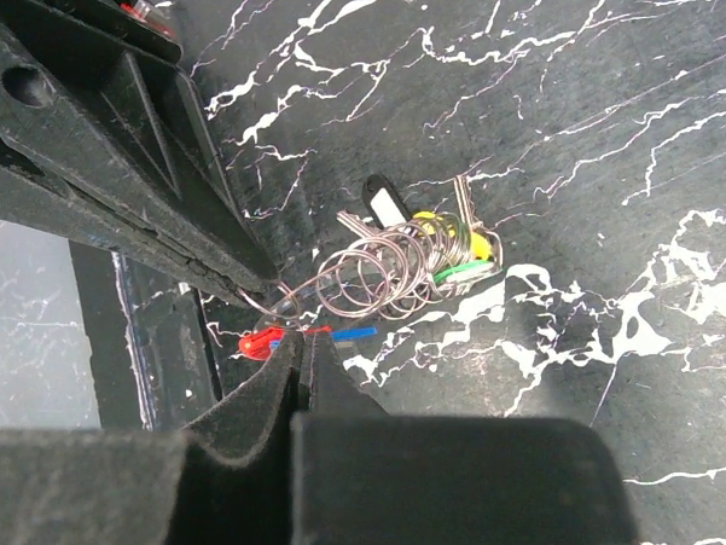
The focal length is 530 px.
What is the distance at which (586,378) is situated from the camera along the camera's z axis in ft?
0.799

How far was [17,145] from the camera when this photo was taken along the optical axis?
115 mm

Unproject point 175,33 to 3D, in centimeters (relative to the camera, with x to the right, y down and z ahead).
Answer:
(-14.2, -18.1, 38.9)

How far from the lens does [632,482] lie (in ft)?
0.106

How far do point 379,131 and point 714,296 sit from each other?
0.182 m

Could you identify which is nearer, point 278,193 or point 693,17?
point 693,17

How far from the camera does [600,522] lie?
0.100ft

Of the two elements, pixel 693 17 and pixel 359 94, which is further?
pixel 359 94

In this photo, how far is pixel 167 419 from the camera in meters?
0.364

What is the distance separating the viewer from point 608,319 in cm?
24.1

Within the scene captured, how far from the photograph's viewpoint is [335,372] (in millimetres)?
109

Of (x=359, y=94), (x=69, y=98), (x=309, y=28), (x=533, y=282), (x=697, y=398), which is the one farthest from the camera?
(x=309, y=28)

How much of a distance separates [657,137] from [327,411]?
0.222 m

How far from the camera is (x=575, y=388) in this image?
9.65 inches

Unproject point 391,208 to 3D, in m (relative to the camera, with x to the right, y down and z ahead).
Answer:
(0.016, -0.035, 0.292)

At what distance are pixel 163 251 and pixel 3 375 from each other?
1.460 feet

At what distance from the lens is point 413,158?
0.291m

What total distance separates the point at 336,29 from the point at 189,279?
23.5 cm

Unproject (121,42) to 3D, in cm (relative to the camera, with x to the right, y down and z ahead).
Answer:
(-6.8, -6.4, 14.3)

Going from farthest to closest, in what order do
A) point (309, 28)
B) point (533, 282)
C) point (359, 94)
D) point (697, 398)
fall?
point (309, 28)
point (359, 94)
point (533, 282)
point (697, 398)

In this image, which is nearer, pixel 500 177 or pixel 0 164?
pixel 0 164

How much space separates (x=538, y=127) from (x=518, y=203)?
3.8cm

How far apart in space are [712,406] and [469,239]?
125 mm
